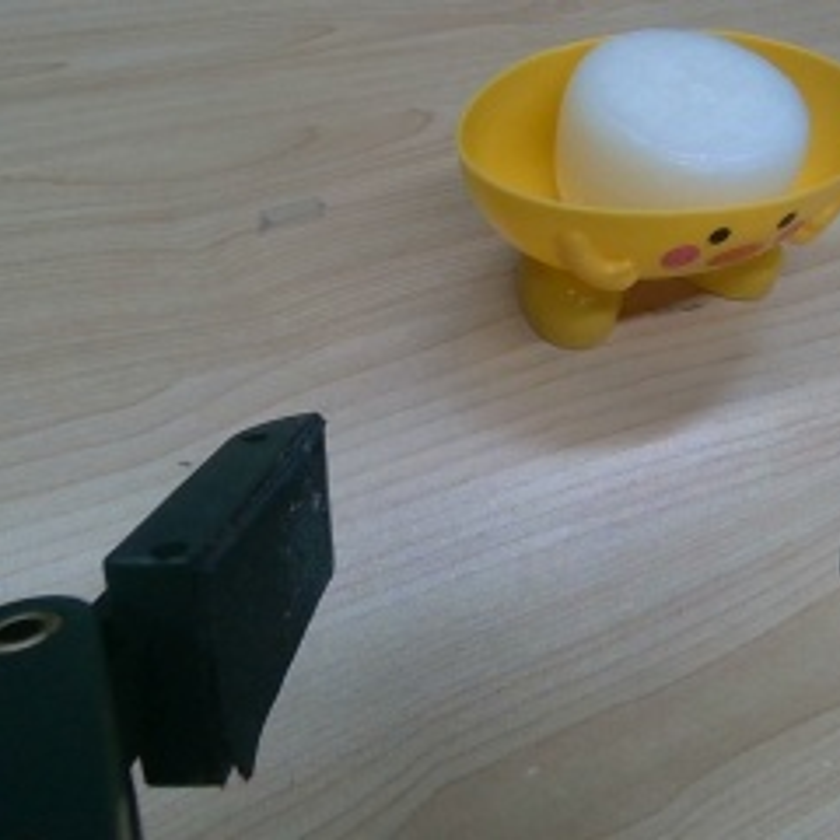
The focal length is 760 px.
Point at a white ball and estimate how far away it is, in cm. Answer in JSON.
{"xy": [680, 131], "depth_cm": 18.5}
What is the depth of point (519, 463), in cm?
20.1
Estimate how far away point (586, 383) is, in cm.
21.8
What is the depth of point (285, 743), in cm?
15.7
